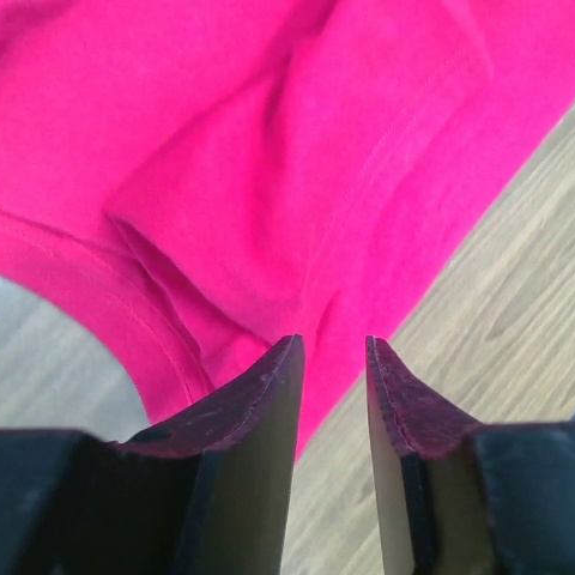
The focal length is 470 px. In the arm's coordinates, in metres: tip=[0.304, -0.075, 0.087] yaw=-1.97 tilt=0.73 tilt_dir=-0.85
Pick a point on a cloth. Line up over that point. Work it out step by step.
Cloth: at (217, 179)
Where the gripper would land: (284, 298)
Error right in the picture ≈ -0.025 m
Error up in the picture ≈ 0.051 m
Picture right, in the arm's axes = (cos(yaw), sin(yaw)) = (cos(-1.97), sin(-1.97)) = (-0.389, -0.921)
Picture up, in the arm's axes = (-sin(yaw), cos(yaw)) = (0.921, -0.389)
Move = error right · picture right + error up · picture up = -0.025 · (-0.389, -0.921) + 0.051 · (0.921, -0.389) = (0.057, 0.003) m
Target = tip + move = (0.304, -0.075) + (0.057, 0.003) = (0.361, -0.072) m
Length of the move = √(0.057² + 0.003²) = 0.057 m
Lined up to begin with (within 0.02 m)? 0.057 ≥ 0.02, so no
